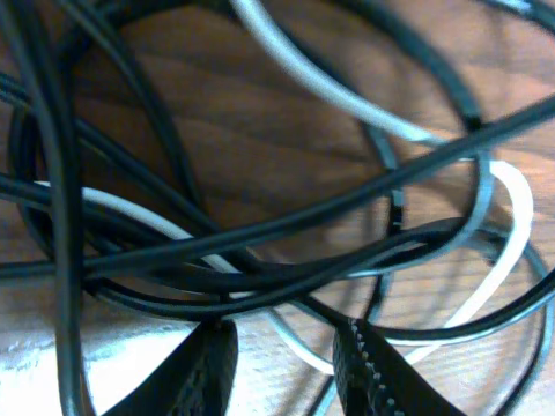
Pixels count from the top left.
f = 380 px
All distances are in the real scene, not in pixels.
The direct distance between the point at (9, 131) and the point at (434, 222) works out to 114 millimetres.
Looking at the point at (515, 62) and the point at (9, 131), the camera sits closer to the point at (9, 131).
The point at (510, 61) is at a depth of 124 millimetres.
In this image, the depth of the point at (434, 222) is roughly 118 millimetres.
Of the point at (531, 339) and the point at (298, 90), the one sitting further away is the point at (531, 339).
The depth of the point at (538, 87) is 131 millimetres.
